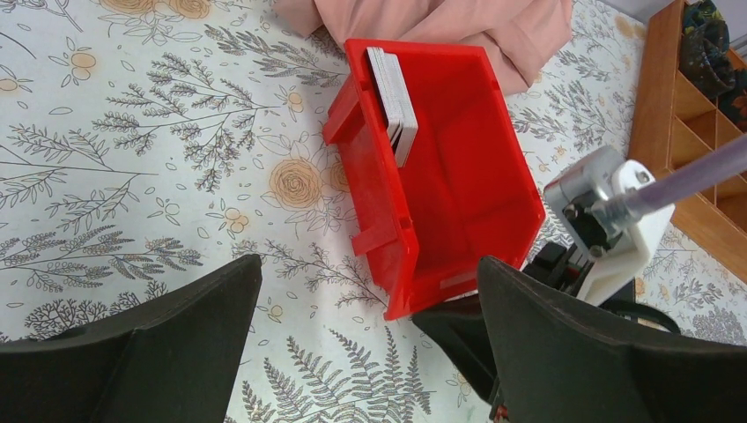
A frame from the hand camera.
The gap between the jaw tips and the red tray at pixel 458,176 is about 20 cm.
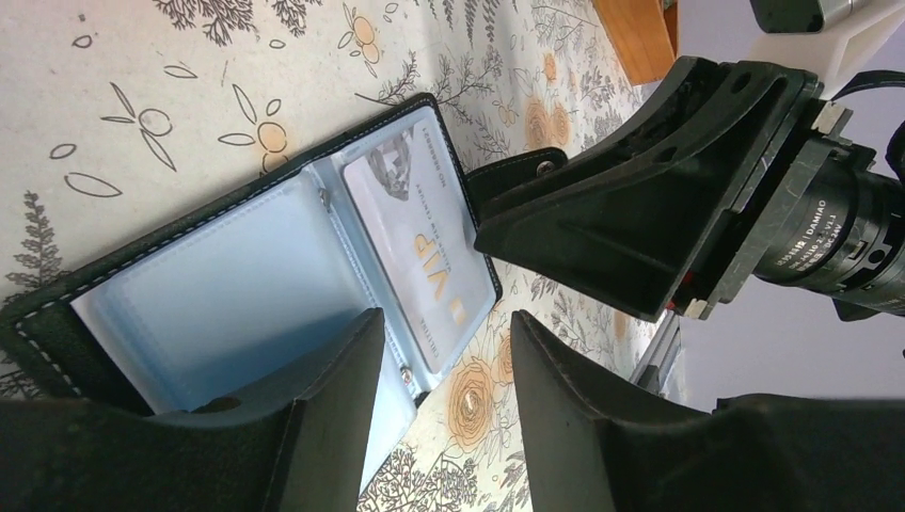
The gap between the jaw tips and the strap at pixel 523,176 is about 9 cm.
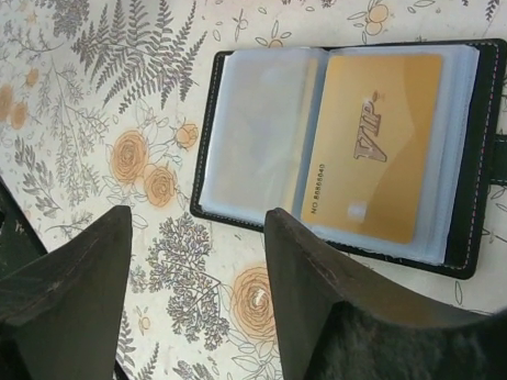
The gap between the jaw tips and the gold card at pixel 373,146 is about 11 cm.
